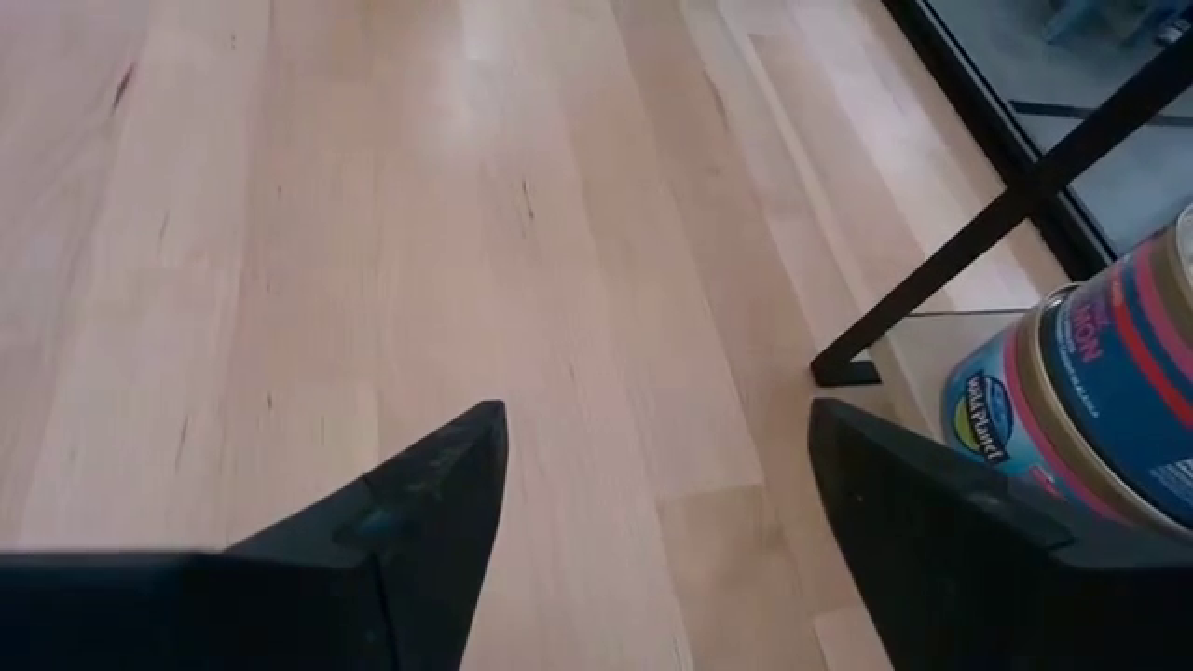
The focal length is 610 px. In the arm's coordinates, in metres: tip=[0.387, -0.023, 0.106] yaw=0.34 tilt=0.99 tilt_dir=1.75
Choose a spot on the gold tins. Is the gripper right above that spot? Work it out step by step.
Gold tins: pixel (1091, 399)
Where the gripper would land: (547, 577)
Offset right in the image ≈ 0.131 m
Offset up in the image ≈ 0.031 m
Image right, in the arm's axes = (cos(yaw), sin(yaw)) = (cos(0.34), sin(0.34)) = (0.943, 0.333)
Image up, in the arm's axes = (-sin(yaw), cos(yaw)) = (-0.333, 0.943)
Move = offset right × image right + offset up × image up = 0.131 × (0.943, 0.333) + 0.031 × (-0.333, 0.943) = (0.113, 0.073) m
Goal = tip + move = (0.387, -0.023) + (0.113, 0.073) = (0.500, 0.050) m
Distance to move = √(0.113² + 0.073²) = 0.135 m
Lined up (within 0.02 m)? 0.135 ≥ 0.02, so no
